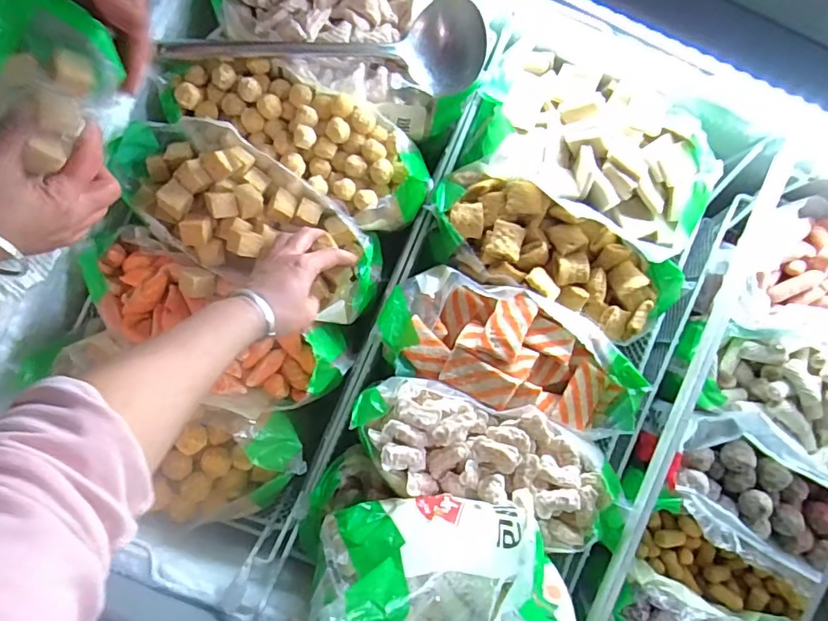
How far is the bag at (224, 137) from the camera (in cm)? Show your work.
Edges: (125, 132), (363, 312)
Physical size ≈ 31.5 cm
Size in the image = √((363 - 125)² + (312 - 132)²) = 298 px
Focal length ≈ 520 px
Depth = focal length · physical size / size in the image = 520 · 31.5 / 298 = 55.0 cm
